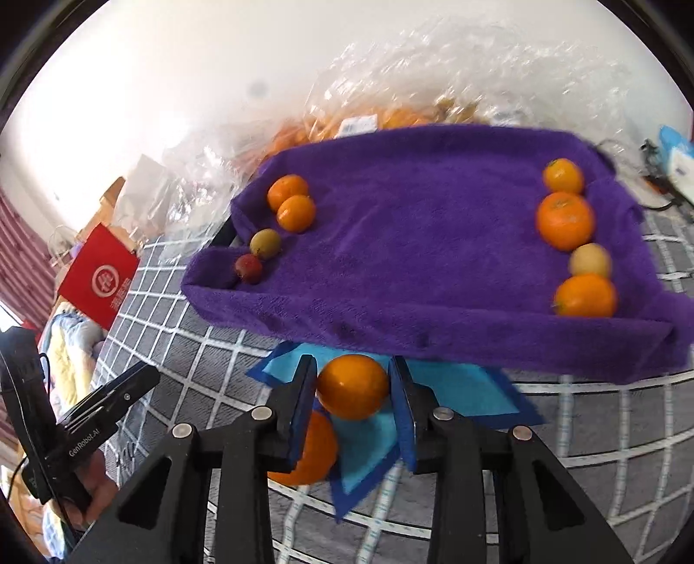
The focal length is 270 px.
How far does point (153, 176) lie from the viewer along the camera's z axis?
403 millimetres

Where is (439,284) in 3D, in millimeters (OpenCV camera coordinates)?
(52, -6, 153)

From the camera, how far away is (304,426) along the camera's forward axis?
81 mm

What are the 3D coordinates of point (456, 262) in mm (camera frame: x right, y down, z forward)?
(65, -20, 158)

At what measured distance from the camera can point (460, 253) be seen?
16.1 centimetres

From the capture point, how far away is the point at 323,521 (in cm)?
9.8

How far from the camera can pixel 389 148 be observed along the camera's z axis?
0.24 meters

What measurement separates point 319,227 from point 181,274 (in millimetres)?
184

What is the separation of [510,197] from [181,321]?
30.8 cm

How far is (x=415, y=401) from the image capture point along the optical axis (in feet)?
0.27

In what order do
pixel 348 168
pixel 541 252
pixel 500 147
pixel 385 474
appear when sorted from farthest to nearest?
pixel 348 168
pixel 500 147
pixel 541 252
pixel 385 474

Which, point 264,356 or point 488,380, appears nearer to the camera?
point 488,380

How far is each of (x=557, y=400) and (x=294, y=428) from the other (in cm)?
12.4

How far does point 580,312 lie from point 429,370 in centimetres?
8.5

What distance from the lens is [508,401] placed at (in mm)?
109

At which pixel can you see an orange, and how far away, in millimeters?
(352, 386), 105 millimeters

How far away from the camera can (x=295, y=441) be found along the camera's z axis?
0.07 meters

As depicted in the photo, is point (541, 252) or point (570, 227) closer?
point (570, 227)
